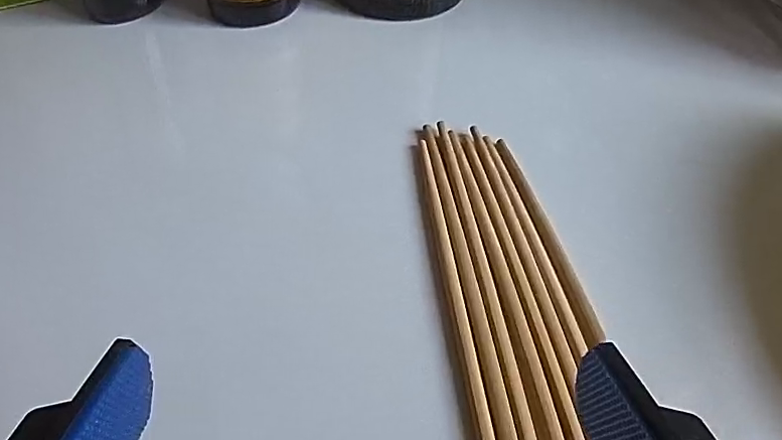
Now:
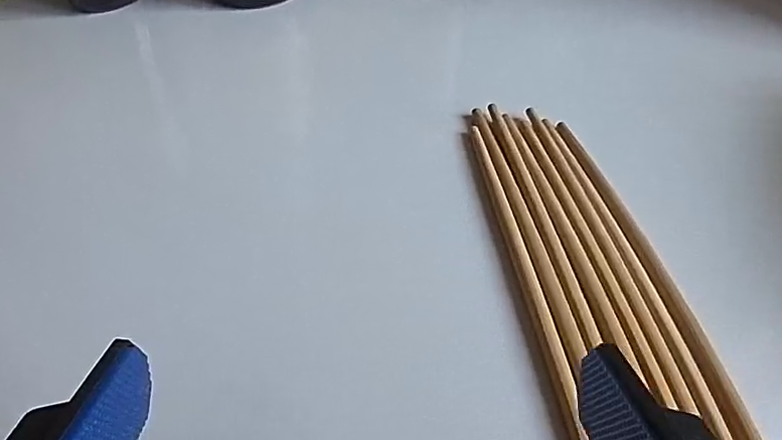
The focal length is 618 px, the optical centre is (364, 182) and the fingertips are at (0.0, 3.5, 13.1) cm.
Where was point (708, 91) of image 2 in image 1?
[662, 119]
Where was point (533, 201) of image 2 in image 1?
[465, 213]
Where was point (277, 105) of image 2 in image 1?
[261, 115]
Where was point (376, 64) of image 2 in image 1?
[350, 83]
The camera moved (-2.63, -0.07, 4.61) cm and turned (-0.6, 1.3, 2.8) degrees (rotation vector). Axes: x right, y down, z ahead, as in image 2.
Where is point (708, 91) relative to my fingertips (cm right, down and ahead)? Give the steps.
Match in image 1: (662, 119)
Lens distortion: too large to triangulate
Depth: about 30.1 cm
Right of the camera: about 19.0 cm
Down from the camera: about -5.0 cm
Offset = (right, down, depth) - fingertips = (19.0, -5.0, 30.1) - (0.0, 3.5, 13.1) = (19.0, -8.5, 17.0) cm
Between the fingers? no
